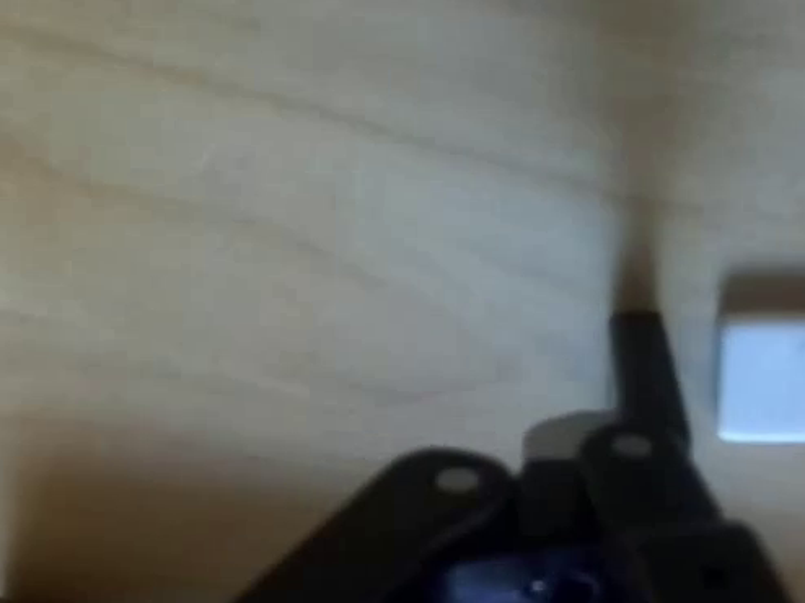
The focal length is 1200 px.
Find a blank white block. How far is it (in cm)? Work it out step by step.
Position in the image: (784, 382)
Edges: (784, 444), (787, 312)
Size in pixels = √((787 − 784)² + (444 − 312)²) = 132 px
Physical size ≈ 2.0 cm
Depth = focal length × physical size / size in pixels = 1200 × 2.0 / 132 = 18.2 cm
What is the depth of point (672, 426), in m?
0.134
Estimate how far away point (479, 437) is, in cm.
17.5
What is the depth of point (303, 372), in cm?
17.2
